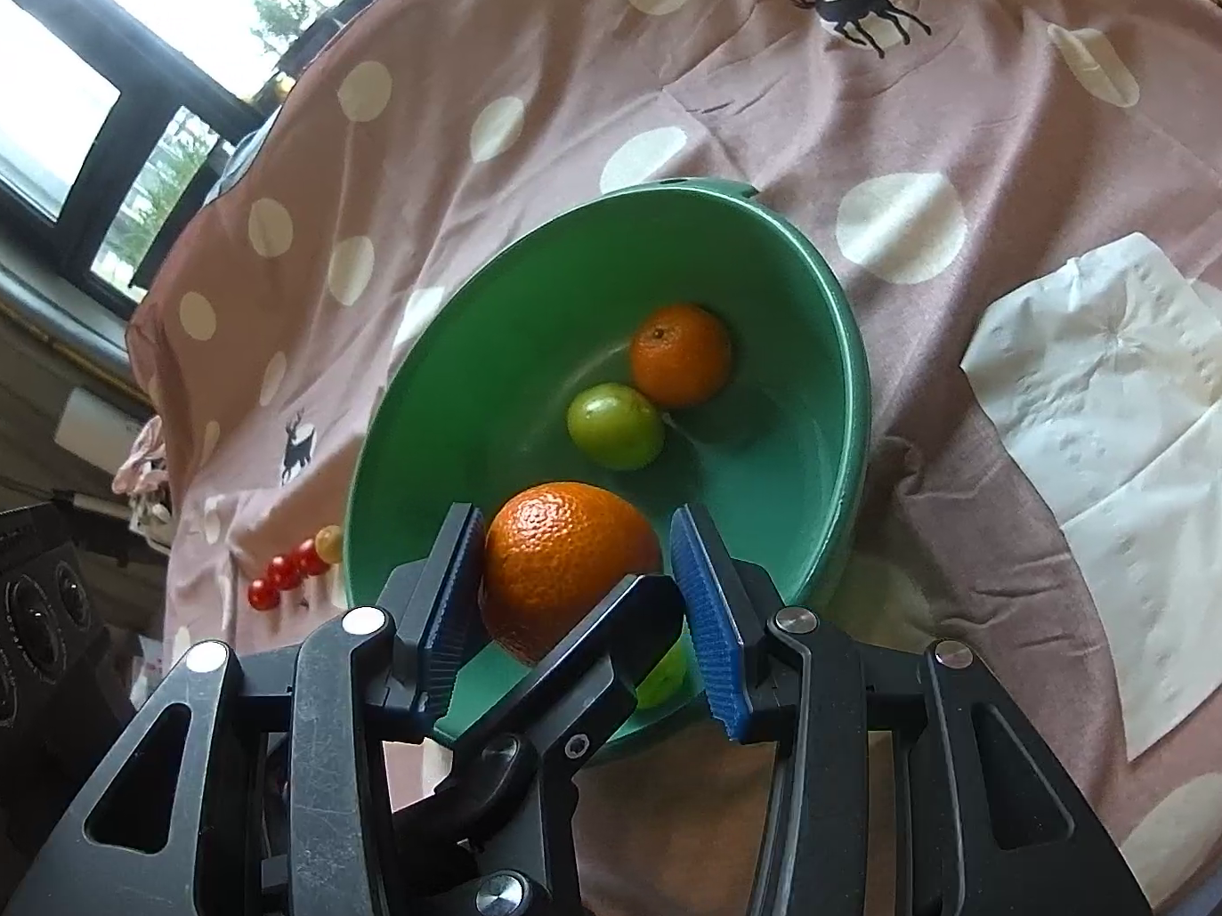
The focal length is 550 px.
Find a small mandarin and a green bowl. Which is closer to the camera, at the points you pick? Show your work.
Small mandarin: pixel (680, 355), depth ≈ 21.3 cm
Green bowl: pixel (849, 344), depth ≈ 12.0 cm
Depths: 12.0 < 21.3
Answer: green bowl
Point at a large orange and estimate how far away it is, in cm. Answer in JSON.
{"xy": [564, 558], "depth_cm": 10.7}
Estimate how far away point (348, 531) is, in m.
0.208
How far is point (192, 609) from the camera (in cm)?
47.1
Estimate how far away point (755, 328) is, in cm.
20.7
